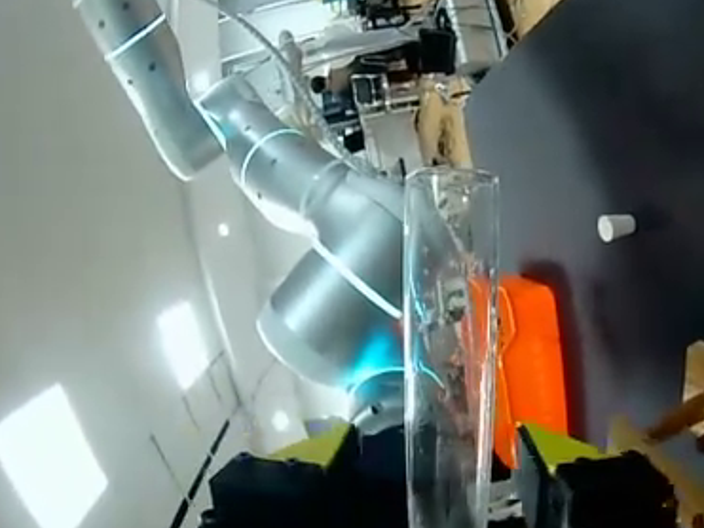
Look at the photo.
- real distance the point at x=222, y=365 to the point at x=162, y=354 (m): 1.11
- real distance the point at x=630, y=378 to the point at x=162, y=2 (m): 4.77
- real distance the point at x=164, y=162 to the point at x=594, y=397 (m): 3.80
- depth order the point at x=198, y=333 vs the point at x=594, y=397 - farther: point at x=198, y=333
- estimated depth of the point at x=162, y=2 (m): 3.28
